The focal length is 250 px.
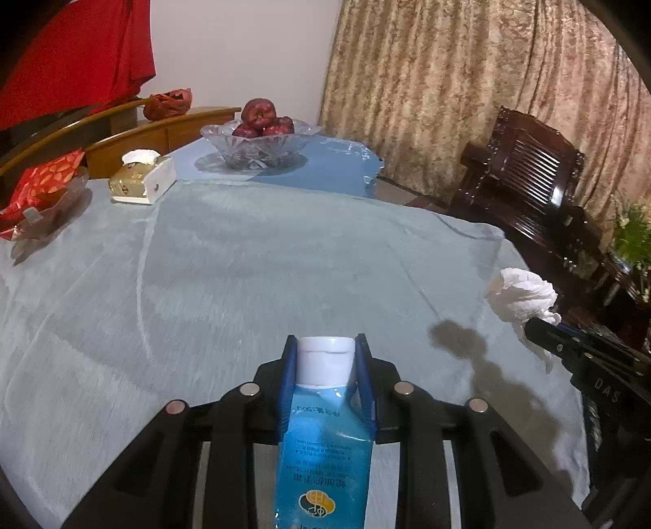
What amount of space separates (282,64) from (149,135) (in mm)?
1303

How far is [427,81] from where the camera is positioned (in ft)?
4.488

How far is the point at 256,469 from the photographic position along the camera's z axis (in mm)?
115

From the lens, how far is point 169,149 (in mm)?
870

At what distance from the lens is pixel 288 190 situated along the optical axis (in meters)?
0.352

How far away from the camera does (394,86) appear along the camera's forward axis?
153.2 cm

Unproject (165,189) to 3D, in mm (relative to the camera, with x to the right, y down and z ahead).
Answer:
(-284, -156, 357)

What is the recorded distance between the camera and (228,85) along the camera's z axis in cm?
121.4

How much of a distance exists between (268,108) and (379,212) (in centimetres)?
32.2

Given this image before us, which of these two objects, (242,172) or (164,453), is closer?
(164,453)

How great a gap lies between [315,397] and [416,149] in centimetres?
210.9

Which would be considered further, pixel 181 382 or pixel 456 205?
pixel 456 205

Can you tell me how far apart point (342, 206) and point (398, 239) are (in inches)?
3.52

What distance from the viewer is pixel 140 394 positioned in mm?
132

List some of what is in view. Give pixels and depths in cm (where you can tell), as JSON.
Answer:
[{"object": "red snack packet", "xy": [41, 191]}, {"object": "dark wooden armchair", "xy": [529, 179], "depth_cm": 111.0}, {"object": "tissue box", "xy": [143, 177], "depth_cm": 29.8}, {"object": "grey-blue tablecloth", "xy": [244, 265], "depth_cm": 25.0}, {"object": "blue hand-cream tube", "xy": [324, 448], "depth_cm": 7.2}]

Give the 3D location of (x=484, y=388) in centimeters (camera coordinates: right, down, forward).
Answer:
(14.1, 9.9, 17.2)

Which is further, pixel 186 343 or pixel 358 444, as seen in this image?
pixel 186 343

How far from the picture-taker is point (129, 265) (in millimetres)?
223
